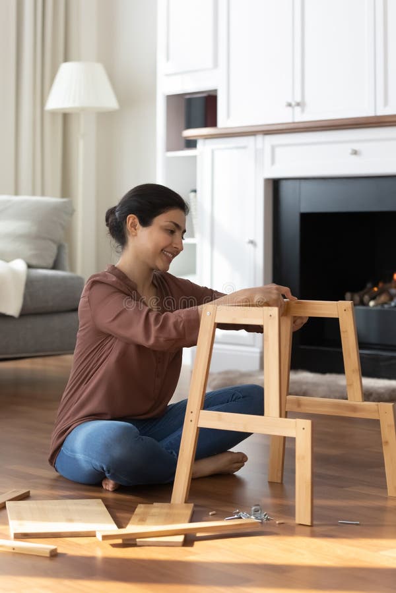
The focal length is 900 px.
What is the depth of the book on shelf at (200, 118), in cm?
438.3
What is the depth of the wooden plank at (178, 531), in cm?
174.6
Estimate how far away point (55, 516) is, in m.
1.827
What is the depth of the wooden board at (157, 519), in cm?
182.3
